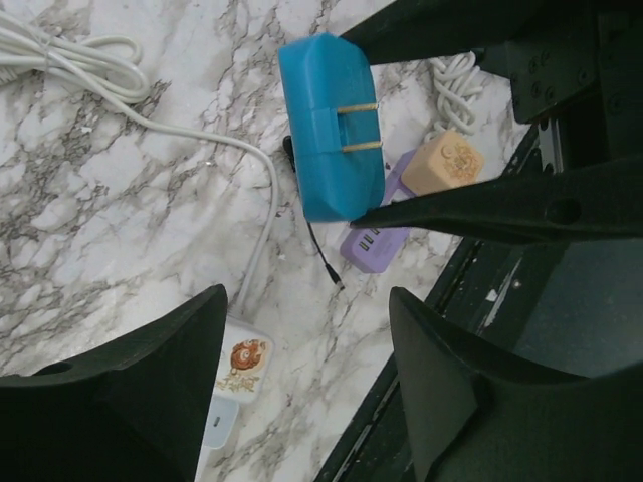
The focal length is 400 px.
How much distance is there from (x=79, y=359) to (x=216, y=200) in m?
0.34

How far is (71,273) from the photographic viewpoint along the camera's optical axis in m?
0.35

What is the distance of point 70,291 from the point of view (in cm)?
35.4

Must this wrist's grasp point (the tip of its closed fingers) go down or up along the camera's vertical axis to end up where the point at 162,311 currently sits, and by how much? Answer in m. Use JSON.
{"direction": "down", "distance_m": 0.045}

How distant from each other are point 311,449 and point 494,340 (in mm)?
276

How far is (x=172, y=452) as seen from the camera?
9.5cm

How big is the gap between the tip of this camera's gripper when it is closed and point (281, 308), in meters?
0.28

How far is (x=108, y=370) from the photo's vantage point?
0.07 metres

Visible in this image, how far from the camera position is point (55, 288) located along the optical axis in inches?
13.79

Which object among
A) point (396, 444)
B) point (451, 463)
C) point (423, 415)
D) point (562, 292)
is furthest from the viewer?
point (562, 292)

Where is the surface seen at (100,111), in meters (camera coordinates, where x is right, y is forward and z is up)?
(-0.213, 0.371, 0.127)

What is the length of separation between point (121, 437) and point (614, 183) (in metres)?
0.13

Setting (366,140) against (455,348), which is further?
(366,140)

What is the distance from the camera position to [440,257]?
0.50m

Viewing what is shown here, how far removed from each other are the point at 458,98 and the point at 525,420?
1.601 feet

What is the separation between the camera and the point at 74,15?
36.7 cm

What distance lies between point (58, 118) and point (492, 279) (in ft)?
1.73

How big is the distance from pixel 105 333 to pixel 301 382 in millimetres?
201

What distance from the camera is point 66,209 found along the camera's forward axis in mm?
356

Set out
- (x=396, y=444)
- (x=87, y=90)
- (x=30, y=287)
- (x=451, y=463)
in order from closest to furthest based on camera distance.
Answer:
(x=451, y=463)
(x=30, y=287)
(x=87, y=90)
(x=396, y=444)

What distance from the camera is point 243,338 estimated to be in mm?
318

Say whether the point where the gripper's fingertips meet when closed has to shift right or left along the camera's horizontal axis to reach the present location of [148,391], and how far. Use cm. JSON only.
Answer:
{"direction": "left", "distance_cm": 3.1}

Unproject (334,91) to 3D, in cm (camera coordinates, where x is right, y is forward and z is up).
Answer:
(0.3, 13.1, 5.1)

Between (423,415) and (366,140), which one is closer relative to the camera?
(423,415)

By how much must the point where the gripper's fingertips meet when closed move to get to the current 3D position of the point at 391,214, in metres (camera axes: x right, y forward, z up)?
(0.032, 0.002, 0.031)

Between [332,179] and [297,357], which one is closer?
[332,179]

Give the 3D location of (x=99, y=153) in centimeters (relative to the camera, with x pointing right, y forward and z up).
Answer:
(-21.2, 36.9, 8.8)
